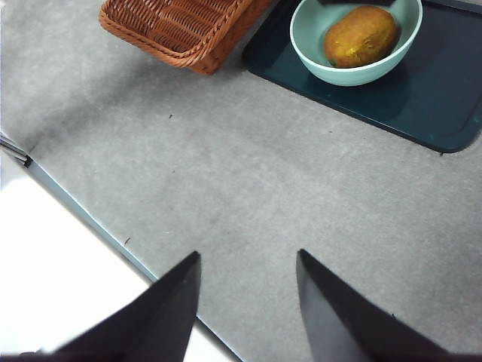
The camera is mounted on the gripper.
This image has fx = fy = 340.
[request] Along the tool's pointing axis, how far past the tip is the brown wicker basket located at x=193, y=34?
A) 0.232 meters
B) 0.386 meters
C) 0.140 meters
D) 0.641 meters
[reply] B
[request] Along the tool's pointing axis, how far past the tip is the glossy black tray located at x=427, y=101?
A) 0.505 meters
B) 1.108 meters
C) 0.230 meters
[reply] C
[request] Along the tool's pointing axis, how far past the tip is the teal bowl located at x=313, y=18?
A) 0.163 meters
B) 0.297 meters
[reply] B
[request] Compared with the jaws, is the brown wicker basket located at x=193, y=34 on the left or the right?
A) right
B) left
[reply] B
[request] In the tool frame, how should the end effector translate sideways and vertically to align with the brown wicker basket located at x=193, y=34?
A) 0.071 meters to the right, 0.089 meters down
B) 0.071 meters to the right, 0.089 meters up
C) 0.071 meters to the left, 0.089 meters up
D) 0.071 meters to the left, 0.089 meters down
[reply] C
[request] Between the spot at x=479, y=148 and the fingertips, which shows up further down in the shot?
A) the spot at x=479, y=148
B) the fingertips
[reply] B
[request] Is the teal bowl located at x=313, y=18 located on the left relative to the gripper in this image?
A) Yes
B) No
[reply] B
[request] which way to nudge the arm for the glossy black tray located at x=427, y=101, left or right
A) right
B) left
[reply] A
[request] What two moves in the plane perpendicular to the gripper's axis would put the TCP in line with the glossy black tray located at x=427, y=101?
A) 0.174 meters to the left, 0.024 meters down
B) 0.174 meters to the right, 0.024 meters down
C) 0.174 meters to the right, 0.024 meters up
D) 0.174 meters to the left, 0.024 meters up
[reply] C
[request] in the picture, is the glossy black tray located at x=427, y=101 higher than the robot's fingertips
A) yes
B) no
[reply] A
